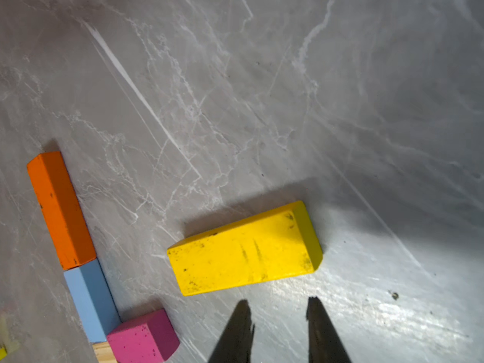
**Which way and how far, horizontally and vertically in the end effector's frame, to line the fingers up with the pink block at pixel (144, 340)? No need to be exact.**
10 centimetres to the left; 10 centimetres down

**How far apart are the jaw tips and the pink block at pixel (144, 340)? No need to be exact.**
14 centimetres

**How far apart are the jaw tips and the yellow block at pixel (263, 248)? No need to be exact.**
3 centimetres

